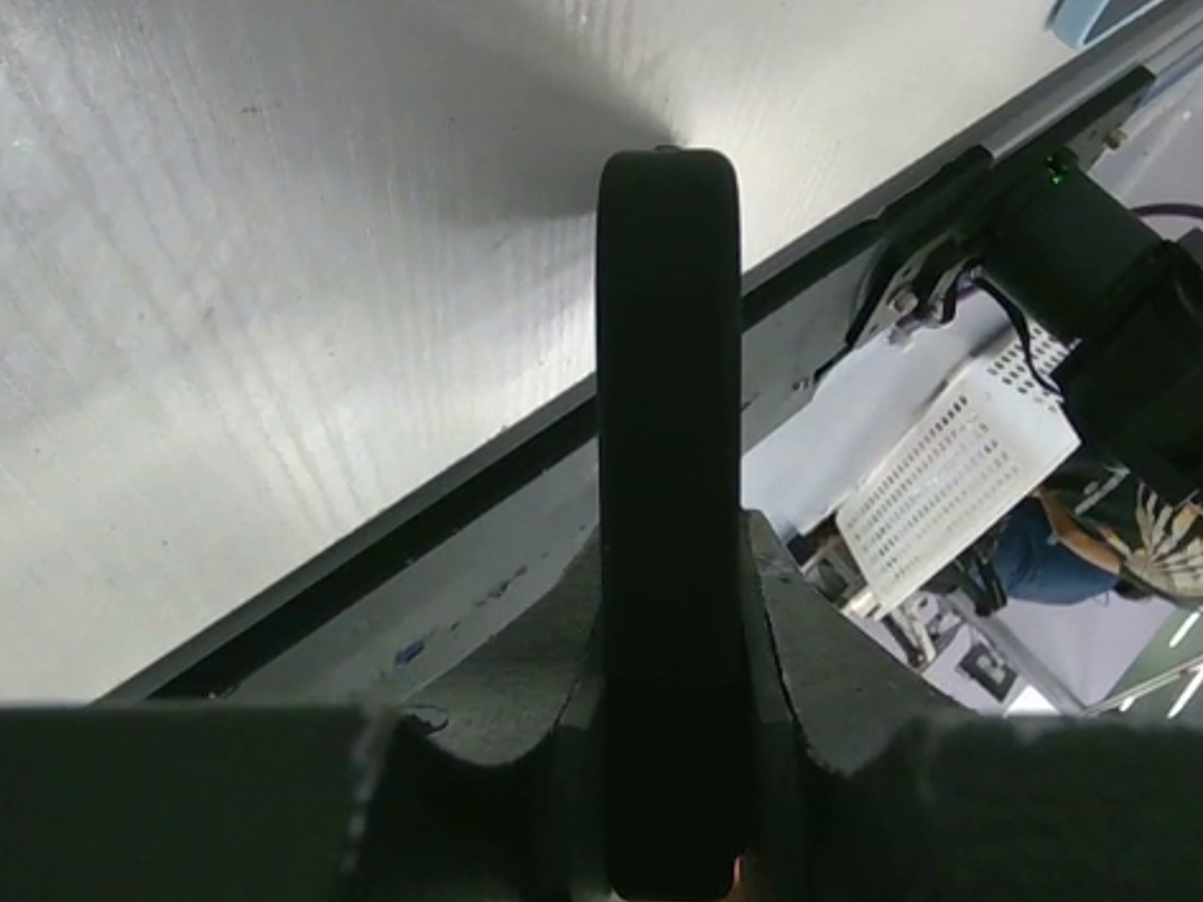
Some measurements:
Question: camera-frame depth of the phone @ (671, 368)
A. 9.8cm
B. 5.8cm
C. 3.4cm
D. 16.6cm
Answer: A.

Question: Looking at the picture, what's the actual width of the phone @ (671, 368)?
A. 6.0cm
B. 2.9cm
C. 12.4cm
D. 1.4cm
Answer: D.

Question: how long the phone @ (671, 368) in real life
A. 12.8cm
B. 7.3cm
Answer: B.

